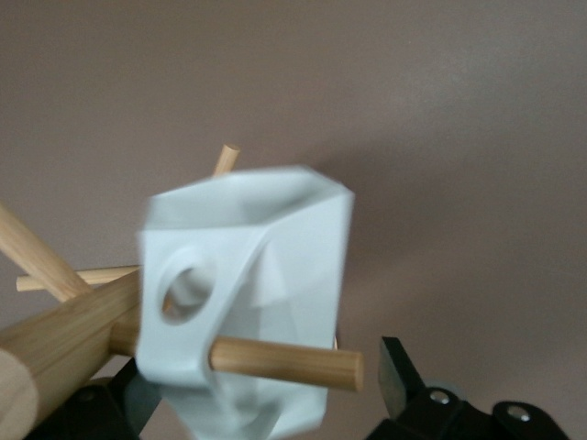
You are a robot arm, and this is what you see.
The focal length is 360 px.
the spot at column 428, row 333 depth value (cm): 38.4
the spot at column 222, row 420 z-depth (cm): 12.8
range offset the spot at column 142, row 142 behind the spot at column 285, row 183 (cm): 21.2
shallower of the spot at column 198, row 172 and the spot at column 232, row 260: spot at column 232, row 260
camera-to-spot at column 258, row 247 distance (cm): 12.3
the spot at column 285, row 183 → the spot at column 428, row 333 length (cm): 31.1
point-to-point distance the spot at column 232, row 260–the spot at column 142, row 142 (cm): 28.8
